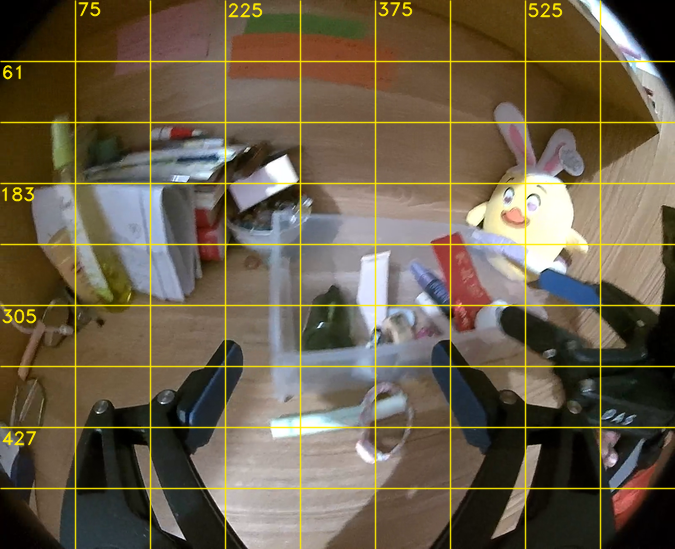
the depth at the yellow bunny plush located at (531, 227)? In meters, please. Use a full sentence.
The yellow bunny plush located at (531, 227) lies at roughly 0.280 m from the camera.

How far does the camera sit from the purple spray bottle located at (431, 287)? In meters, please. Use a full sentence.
The camera is separated from the purple spray bottle located at (431, 287) by 0.281 m.

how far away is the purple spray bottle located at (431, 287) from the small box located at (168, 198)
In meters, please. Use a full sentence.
The Euclidean distance from the small box located at (168, 198) to the purple spray bottle located at (431, 287) measures 0.283 m.

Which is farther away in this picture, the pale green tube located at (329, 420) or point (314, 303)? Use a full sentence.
Comparing how far the pale green tube located at (329, 420) and point (314, 303) are from the camera, the farther is point (314, 303).

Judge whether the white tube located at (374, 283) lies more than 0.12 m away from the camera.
Yes.

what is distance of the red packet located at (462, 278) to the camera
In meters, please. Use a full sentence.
The camera sees the red packet located at (462, 278) at a depth of 0.257 m.

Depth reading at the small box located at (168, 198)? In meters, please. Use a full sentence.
Seen from the camera, the small box located at (168, 198) lies at a depth of 0.180 m.

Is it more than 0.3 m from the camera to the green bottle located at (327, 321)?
No.

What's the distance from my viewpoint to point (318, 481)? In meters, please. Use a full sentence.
The distance between the camera and point (318, 481) comes out to 0.144 m.

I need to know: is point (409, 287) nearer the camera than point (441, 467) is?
No.

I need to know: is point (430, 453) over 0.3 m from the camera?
No.

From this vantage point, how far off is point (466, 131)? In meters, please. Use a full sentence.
From where the picture was taken, point (466, 131) is about 0.315 m away.

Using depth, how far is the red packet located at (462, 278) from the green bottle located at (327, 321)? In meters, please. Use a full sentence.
The actual distance between the red packet located at (462, 278) and the green bottle located at (327, 321) is close to 0.156 m.

